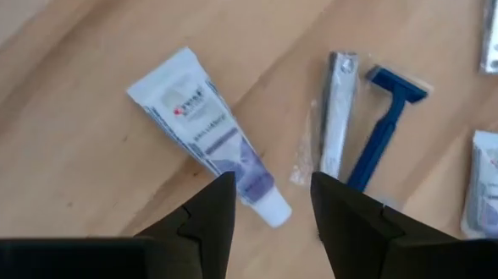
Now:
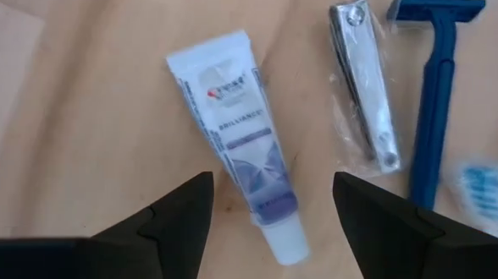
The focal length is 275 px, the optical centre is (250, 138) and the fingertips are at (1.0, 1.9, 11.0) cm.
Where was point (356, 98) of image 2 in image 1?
[324, 125]
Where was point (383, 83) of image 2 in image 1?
[346, 123]
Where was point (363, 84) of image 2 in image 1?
[333, 117]
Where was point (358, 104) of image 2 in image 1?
[324, 130]
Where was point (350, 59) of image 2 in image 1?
[331, 95]
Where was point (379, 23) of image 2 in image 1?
[358, 78]
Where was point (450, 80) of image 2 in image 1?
[389, 138]
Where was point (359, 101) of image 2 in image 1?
[325, 128]
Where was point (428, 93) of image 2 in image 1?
[372, 142]
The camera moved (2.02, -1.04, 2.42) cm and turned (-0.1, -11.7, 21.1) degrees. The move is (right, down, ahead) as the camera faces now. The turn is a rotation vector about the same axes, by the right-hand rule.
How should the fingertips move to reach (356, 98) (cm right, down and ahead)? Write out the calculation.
Match in image 1: (324, 125)
Lens distortion: small
With the camera's turn undone = (324, 125) rotated by (0.1, 11.7, -21.1) degrees = (376, 85)
Disparity in x = 376 - 356 = 20 px
Pixels from centre = 376 - 250 = 126 px
Depth = (focal length * move right - pixels from centre * move ahead) / disparity = (275 * 2.02 - 126 * 2.42) / 20 = (555.5 - 304.92) / 20 = 250.58 / 20 = 12.5 cm
Right of the camera = (x - centre x) * depth / focal length = (356 - 250) * 12.5 / 275 = 4.8 cm
Down from the camera = (y - centre y) * depth / focal length = (98 - 138) * 12.5 / 275 = -1.8 cm
From the fingertips = (right, down, depth) - fingertips = (4.8, -1.8, 12.5) - (1.0, 1.9, 11.0) = (3.8, -3.7, 1.5) cm
Between the fingers? no
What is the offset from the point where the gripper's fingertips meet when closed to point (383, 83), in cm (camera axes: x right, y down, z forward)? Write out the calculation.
Match in image 1: (346, 123)
Lens distortion: small
With the camera's turn undone = (346, 123) rotated by (0.1, 11.7, -21.1) degrees = (400, 73)
Disparity in x = 400 - 383 = 17 px
Pixels from centre = 400 - 250 = 150 px
Depth = (focal length * move right - pixels from centre * move ahead) / disparity = (275 * 2.02 - 150 * 2.42) / 17 = (555.5 - 363) / 17 = 192.5 / 17 = 11.3 cm
Right of the camera = (x - centre x) * depth / focal length = (383 - 250) * 11.3 / 275 = 5.5 cm
Down from the camera = (y - centre y) * depth / focal length = (83 - 138) * 11.3 / 275 = -2.3 cm
From the fingertips = (right, down, depth) - fingertips = (5.5, -2.3, 11.3) - (1.0, 1.9, 11.0) = (4.5, -4.2, 0.3) cm
Between the fingers? no
